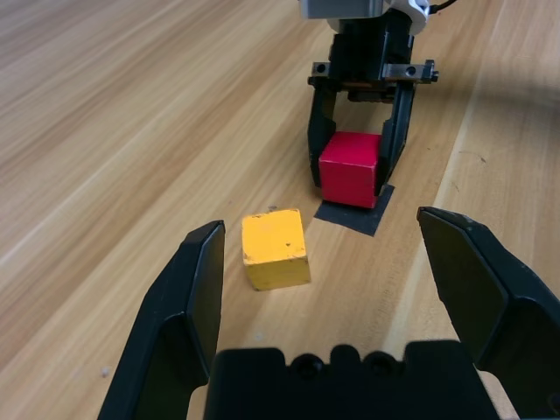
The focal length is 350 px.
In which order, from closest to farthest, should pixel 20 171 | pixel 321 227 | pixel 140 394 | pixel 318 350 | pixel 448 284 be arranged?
1. pixel 140 394
2. pixel 448 284
3. pixel 318 350
4. pixel 321 227
5. pixel 20 171

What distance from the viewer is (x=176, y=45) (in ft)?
1.53

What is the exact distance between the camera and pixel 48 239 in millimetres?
291

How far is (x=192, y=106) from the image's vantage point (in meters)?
0.38

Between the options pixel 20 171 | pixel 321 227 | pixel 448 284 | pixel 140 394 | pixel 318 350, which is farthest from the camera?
pixel 20 171

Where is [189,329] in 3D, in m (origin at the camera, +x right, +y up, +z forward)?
(-0.021, -0.027, 0.078)

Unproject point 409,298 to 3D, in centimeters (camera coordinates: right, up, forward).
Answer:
(8.5, -5.7, 22.6)

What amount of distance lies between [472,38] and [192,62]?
0.34 metres

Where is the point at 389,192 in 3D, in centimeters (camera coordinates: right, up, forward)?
(8.8, 1.6, 27.9)

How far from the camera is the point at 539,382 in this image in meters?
0.07

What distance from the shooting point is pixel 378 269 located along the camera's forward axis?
242 millimetres

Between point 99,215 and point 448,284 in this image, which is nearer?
point 448,284

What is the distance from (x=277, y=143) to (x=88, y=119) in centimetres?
22.3

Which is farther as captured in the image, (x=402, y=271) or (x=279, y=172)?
(x=279, y=172)

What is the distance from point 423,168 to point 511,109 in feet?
0.37

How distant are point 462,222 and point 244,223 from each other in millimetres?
156

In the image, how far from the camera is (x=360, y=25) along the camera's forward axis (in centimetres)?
22.7

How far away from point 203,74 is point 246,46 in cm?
7.6

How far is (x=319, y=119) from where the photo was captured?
0.26m

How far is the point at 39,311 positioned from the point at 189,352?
234 mm

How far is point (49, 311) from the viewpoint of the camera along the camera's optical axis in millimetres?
251

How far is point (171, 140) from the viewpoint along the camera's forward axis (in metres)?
0.35
